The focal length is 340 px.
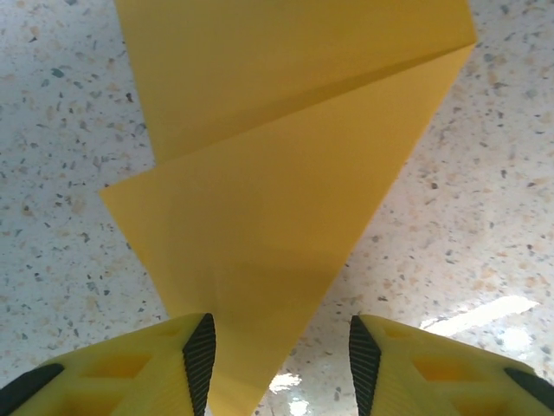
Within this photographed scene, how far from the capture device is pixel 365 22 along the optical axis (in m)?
0.111

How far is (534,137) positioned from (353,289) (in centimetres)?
7.6

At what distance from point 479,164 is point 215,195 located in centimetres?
8.8

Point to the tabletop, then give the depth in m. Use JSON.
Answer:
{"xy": [472, 314], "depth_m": 0.109}

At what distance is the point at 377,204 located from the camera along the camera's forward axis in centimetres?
11.2

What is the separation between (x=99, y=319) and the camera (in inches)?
4.79

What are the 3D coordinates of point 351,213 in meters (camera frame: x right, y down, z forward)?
(0.025, 0.002, 0.113)

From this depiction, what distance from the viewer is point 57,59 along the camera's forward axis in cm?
12.3

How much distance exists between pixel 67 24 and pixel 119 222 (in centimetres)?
7.5

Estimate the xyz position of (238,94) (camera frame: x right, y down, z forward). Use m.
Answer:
(-0.013, -0.039, 0.115)

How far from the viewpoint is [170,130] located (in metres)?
0.118

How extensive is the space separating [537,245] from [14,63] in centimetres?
19.4

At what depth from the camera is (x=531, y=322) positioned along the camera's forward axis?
0.107 m

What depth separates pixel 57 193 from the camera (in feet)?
0.404

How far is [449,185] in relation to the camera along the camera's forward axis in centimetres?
10.9
